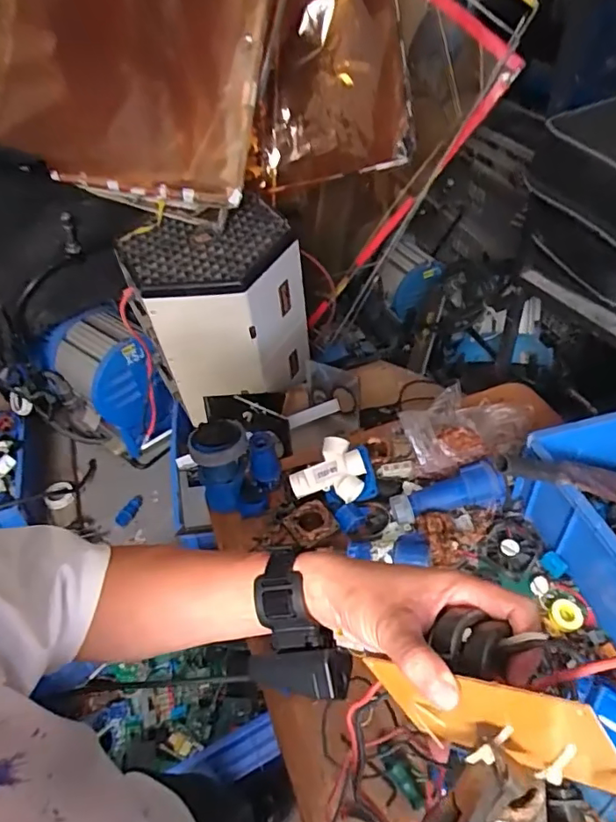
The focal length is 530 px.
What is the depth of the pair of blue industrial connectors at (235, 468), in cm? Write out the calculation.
Edges: (234, 420), (234, 513)
Real size ~ 18.6 cm
Size in the image = 513 - 420 = 93 px
Depth = focal length * real size / size in the image = 530 * 18.6 / 93 = 106.0 cm
